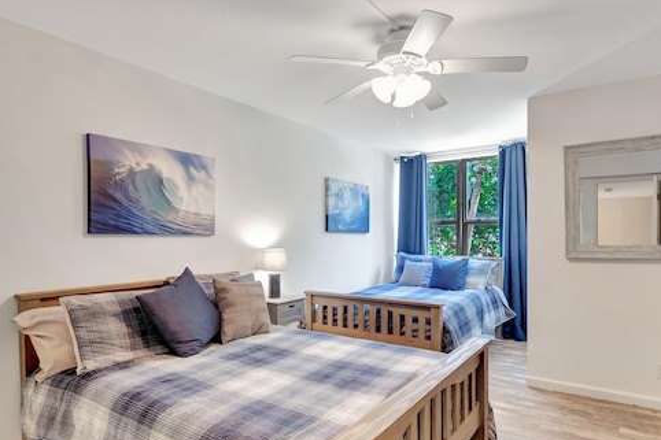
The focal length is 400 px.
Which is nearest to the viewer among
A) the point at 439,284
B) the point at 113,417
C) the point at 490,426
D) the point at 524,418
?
the point at 113,417

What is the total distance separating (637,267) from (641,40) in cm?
152

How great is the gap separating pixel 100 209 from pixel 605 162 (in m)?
3.48

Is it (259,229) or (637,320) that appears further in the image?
(259,229)

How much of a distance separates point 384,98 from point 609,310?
232cm

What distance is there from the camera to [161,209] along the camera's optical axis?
282 cm

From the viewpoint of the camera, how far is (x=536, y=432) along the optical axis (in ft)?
7.86

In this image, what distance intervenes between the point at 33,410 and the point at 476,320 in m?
3.33

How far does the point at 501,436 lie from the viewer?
2376mm

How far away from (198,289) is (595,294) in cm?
286

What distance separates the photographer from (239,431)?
1322mm

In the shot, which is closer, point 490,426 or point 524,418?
point 490,426

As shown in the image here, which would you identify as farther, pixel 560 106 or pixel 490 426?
pixel 560 106

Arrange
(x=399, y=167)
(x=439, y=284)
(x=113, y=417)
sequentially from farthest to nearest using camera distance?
1. (x=399, y=167)
2. (x=439, y=284)
3. (x=113, y=417)

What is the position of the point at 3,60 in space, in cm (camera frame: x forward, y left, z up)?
(221, 167, 81)

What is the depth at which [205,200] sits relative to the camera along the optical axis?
311 centimetres

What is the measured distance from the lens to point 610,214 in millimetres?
2885

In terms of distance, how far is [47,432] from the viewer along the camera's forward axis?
1.92 metres

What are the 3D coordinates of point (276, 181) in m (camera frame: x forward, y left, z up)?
(3.77, 0.49, 0.35)

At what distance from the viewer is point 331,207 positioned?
443cm

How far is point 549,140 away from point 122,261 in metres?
3.25

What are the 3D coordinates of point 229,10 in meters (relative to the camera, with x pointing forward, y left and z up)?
(2.07, 0.49, 1.02)

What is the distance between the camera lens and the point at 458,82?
293 centimetres
